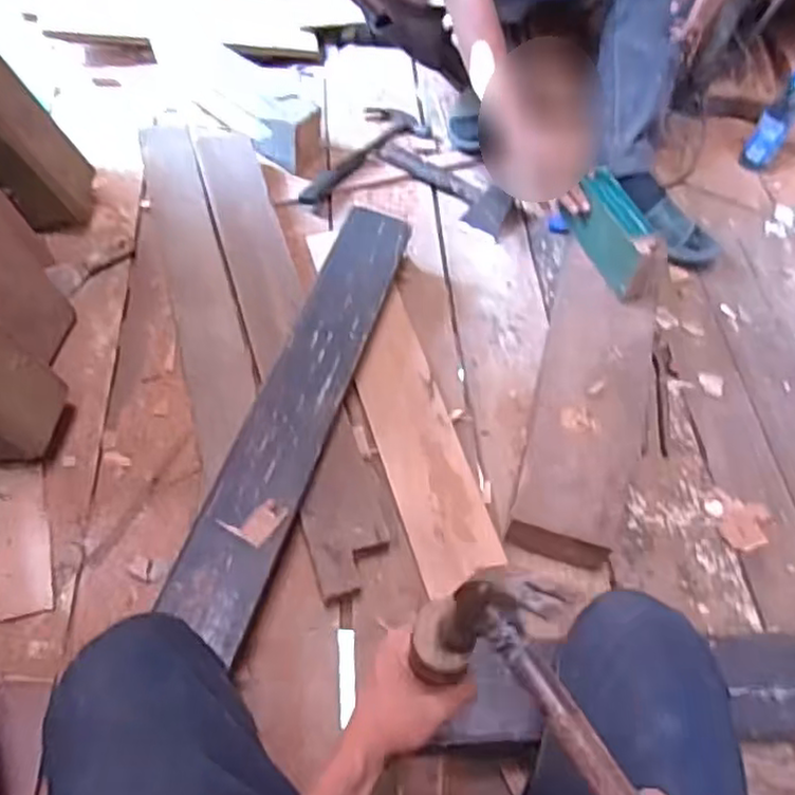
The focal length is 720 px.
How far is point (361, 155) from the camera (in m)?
1.29
